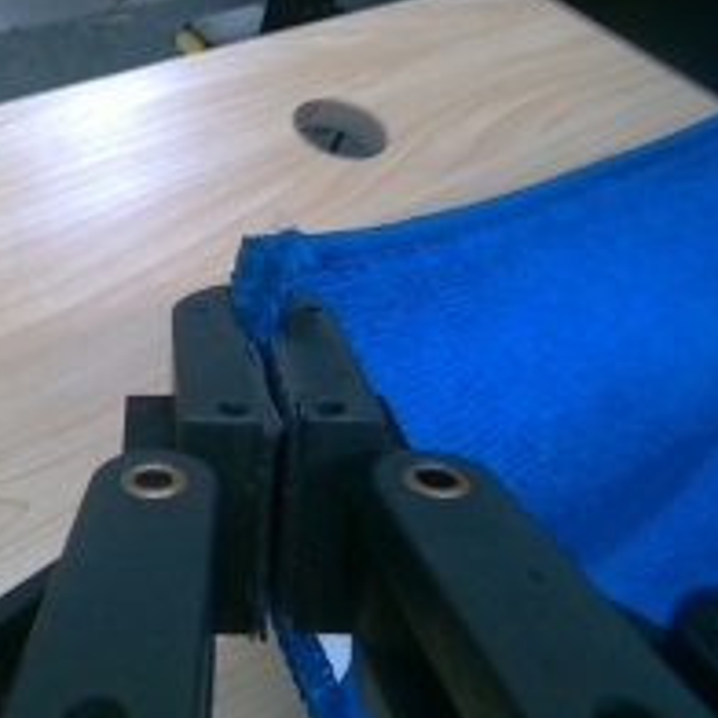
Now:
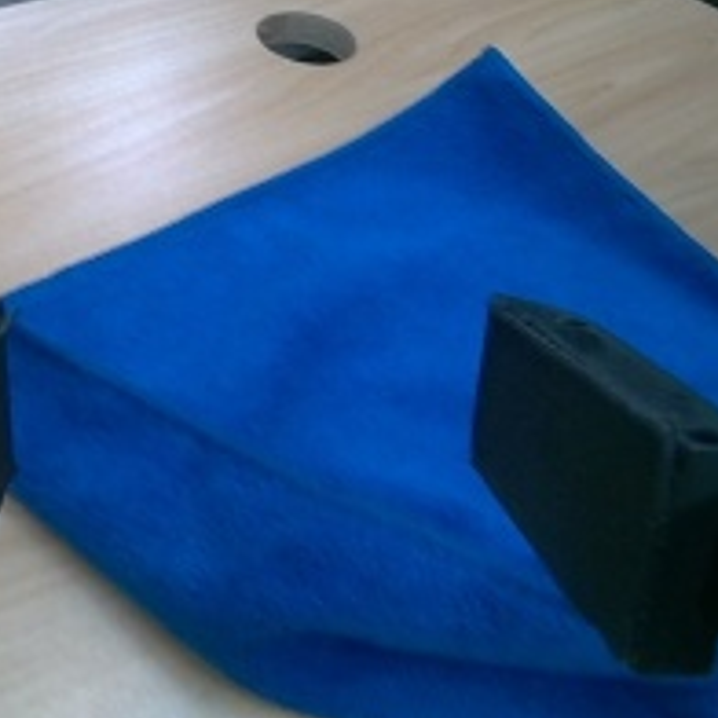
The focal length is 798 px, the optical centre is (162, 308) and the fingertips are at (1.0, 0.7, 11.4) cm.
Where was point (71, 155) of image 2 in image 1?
[133, 261]
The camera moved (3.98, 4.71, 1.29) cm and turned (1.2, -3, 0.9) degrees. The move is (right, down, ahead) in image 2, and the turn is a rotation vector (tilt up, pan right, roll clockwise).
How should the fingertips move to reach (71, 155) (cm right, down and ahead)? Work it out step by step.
Same point in image 1: (133, 261)
Lens distortion: small
Without the rotation = (133, 261) rotated by (-1.2, 3, -0.9) degrees = (174, 278)
Parallax in y = 278 − 155 = 123 px
Pixels from centre = 278 − 308 = -30 px
Depth = (focal length × move down − pixels from centre × move ahead) ÷ parallax = (798 × 4.71 − (-30) × 1.29) ÷ 123 = (3758.58 − (-38.7)) ÷ 123 = 3797.28 ÷ 123 = 30.9 cm
Right of the camera = (x − centre x) × depth ÷ focal length = (71 − 162) × 30.9 ÷ 798 = -3.5 cm
Down from the camera = (y − centre y) × depth ÷ focal length = (155 − 308) × 30.9 ÷ 798 = -5.9 cm
Offset = (right, down, depth) − fingertips = (-3.5, -5.9, 30.9) − (1.0, 0.7, 11.4) = (-4.5, -6.6, 19.5) cm
If I closed now, would that point be between the fingertips? no
